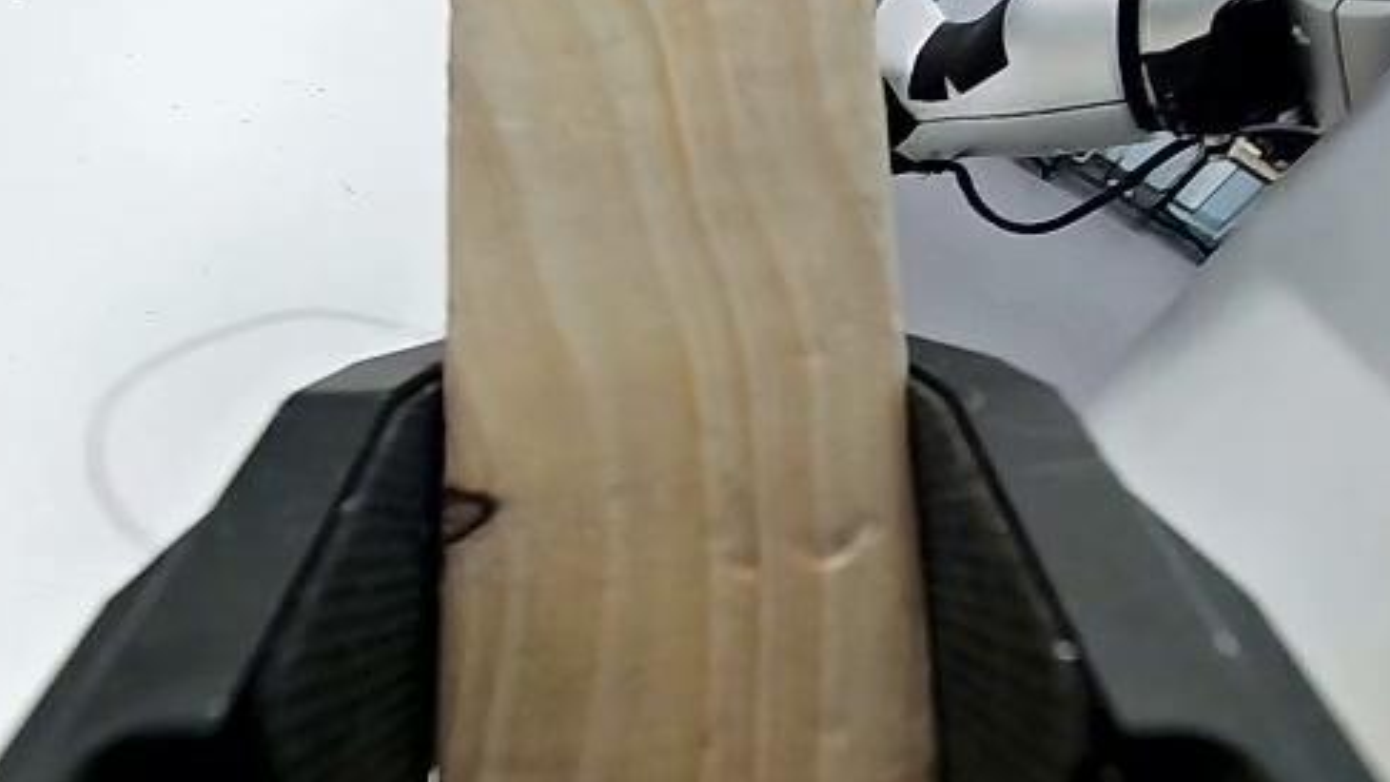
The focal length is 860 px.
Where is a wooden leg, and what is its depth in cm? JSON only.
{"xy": [689, 729], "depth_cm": 7.2}
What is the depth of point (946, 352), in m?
0.081
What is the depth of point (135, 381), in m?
0.276
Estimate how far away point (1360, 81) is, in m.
0.243
